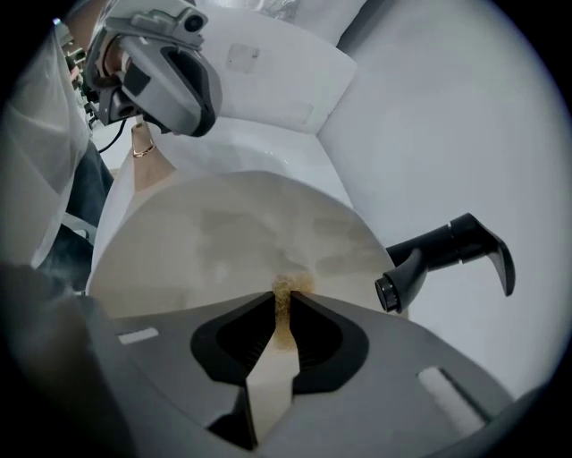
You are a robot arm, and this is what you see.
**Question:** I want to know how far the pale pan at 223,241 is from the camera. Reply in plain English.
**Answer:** Roughly 160 mm from the viewpoint.

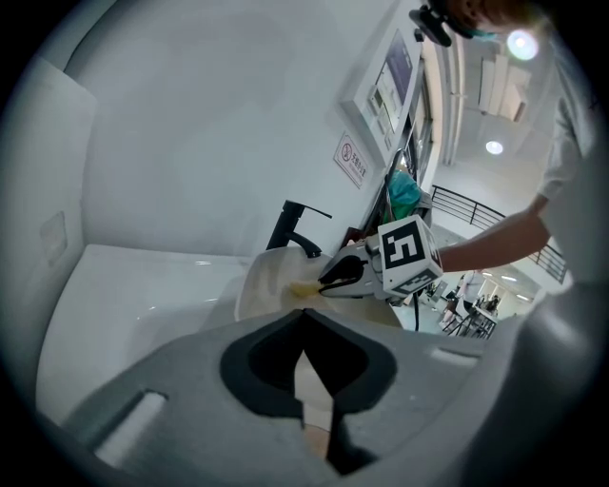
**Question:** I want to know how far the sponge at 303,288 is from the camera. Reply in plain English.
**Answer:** Roughly 291 mm from the viewpoint.

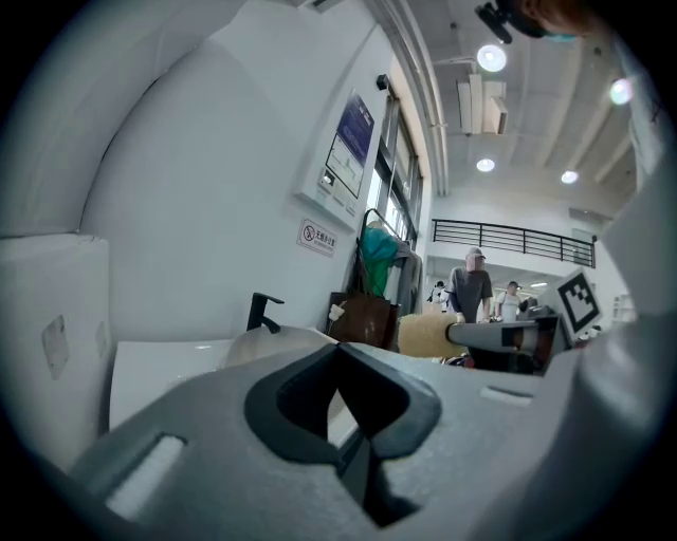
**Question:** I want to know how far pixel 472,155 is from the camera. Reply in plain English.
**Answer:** Roughly 3372 mm from the viewpoint.

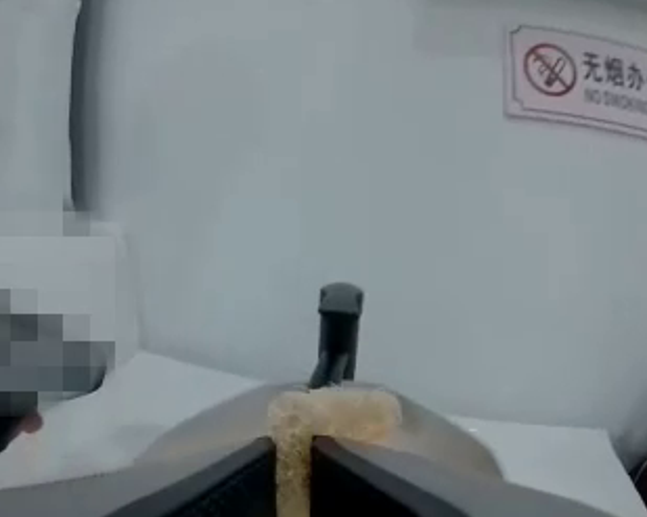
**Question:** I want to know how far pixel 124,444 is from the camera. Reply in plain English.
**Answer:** Roughly 289 mm from the viewpoint.

